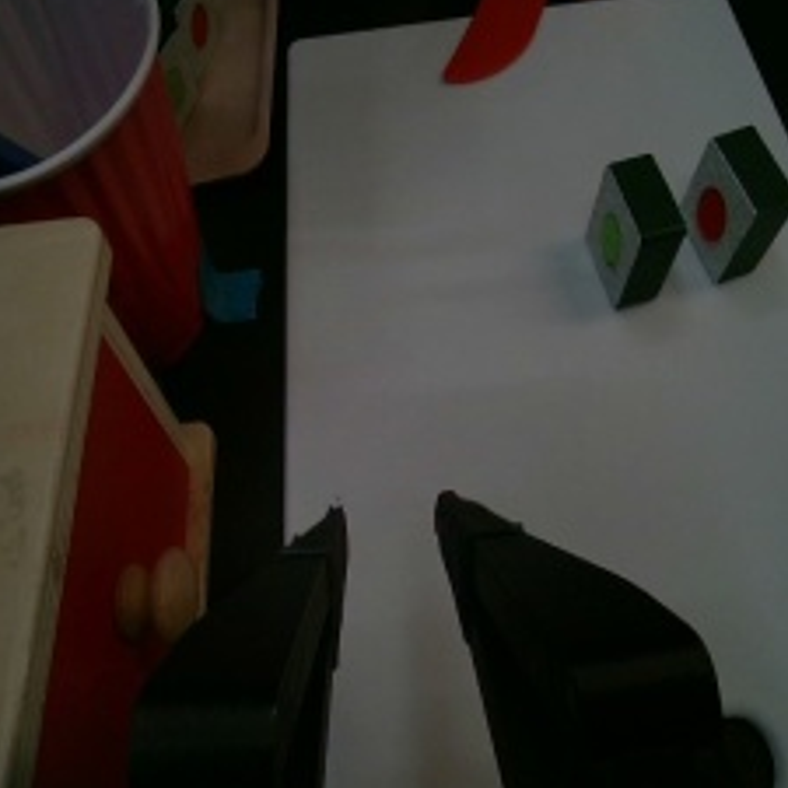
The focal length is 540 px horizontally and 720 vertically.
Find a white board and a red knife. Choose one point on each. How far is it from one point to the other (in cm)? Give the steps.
White board: pixel (460, 320), depth ≈ 25.1 cm
Red knife: pixel (495, 33), depth ≈ 31.8 cm
Gap across the image ≈ 14.2 cm
Depth gap = 31.8 − 25.1 = 6.7 cm
Straight-line distance = √(gap across the image² + depth gap²) = √(14.2² + 6.7²) = 15.7 cm
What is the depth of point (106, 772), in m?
0.149
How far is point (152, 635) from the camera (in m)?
0.162
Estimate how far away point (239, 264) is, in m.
0.275
